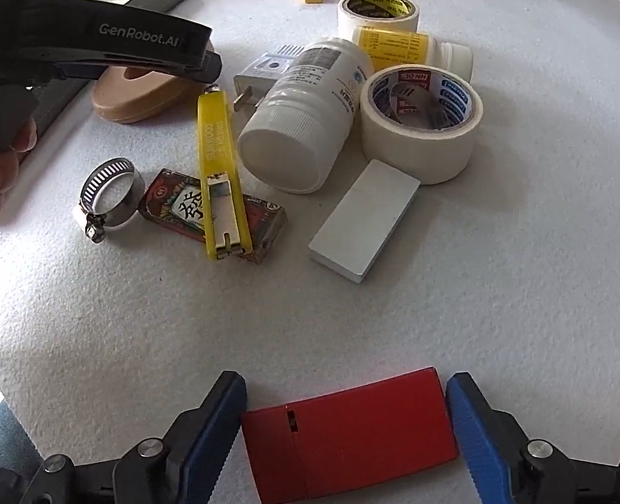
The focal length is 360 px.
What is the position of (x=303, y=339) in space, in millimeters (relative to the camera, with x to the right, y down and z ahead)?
(-2, 32, 127)

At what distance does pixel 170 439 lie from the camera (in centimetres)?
7.4

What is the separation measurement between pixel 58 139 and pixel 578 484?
1.021ft

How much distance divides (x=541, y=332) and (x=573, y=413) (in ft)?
0.123

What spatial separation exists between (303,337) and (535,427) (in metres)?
0.097

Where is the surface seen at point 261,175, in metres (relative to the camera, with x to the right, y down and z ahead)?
(-0.021, -0.033, 0.149)

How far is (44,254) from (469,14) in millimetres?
342

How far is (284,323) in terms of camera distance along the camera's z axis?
130mm

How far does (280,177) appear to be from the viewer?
0.145 m

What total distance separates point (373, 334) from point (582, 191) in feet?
0.449

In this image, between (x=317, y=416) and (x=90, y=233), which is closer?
(x=317, y=416)

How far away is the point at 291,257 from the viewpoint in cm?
14.2

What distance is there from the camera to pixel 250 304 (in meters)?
0.135

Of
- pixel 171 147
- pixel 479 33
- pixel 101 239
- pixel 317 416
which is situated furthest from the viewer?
pixel 479 33

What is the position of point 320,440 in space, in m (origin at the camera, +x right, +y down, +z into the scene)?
(0.002, 0.058, 0.098)

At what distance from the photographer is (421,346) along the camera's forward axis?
12.2 centimetres

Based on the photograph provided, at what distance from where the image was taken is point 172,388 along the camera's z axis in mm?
123

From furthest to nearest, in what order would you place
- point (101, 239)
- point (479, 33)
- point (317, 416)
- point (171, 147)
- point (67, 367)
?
1. point (479, 33)
2. point (171, 147)
3. point (101, 239)
4. point (67, 367)
5. point (317, 416)

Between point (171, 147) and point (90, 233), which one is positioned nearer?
point (90, 233)

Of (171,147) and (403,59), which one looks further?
(171,147)

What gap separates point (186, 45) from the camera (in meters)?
0.122

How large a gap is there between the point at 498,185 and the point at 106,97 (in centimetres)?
22.3

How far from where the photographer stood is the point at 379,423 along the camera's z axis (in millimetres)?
99
